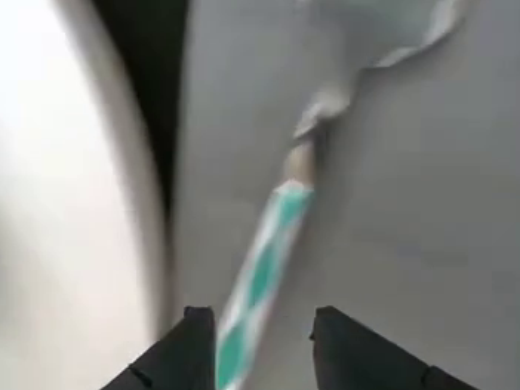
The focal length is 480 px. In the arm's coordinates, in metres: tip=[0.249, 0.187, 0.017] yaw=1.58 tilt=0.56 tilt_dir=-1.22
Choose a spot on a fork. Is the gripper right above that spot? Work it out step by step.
Fork: pixel (267, 267)
Where the gripper would land: (313, 283)
Offset right in the image ~ -0.013 m
Offset up in the image ~ 0.001 m
Image right, in the arm's axes = (cos(yaw), sin(yaw)) = (cos(1.58), sin(1.58)) = (-0.009, 1.000)
Image up, in the arm's axes = (-sin(yaw), cos(yaw)) = (-1.000, -0.009)
Move = offset right * image right + offset up * image up = -0.013 * (-0.009, 1.000) + 0.001 * (-1.000, -0.009) = (-0.001, -0.013) m
New position = tip + move = (0.249, 0.187) + (-0.001, -0.013) = (0.248, 0.174) m
Length of the move = sqrt((-0.001)**2 + (-0.013)**2) = 0.013 m
Lined up (within 0.02 m)? 0.013 < 0.02, so yes
